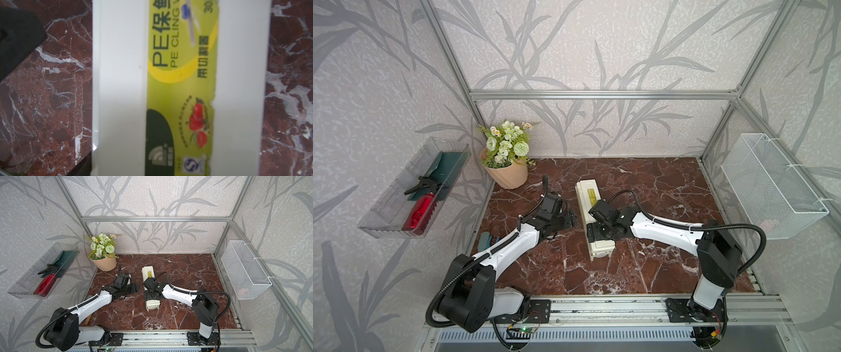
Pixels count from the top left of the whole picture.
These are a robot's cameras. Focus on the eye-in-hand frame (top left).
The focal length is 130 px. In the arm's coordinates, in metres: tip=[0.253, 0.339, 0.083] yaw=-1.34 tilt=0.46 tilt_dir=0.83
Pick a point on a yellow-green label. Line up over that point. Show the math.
Yellow-green label: at (180, 62)
Going straight down, the gripper lands at: (179, 118)
Error right in the picture ~ 0.013 m
Error up in the picture ~ 0.061 m
Picture right, in the arm's axes = (cos(yaw), sin(yaw)) = (cos(-1.34), sin(-1.34)) = (0.229, -0.973)
Picture up, in the arm's axes = (-sin(yaw), cos(yaw)) = (0.973, 0.229)
Move = error right * picture right + error up * picture up = 0.013 * (0.229, -0.973) + 0.061 * (0.973, 0.229) = (0.062, 0.001) m
New position = tip + move = (0.253, 0.339) + (0.062, 0.001) = (0.315, 0.340) m
Distance to move = sqrt(0.062**2 + 0.001**2) = 0.062 m
Lined up already (within 0.02 m)? 0.062 >= 0.02, so no
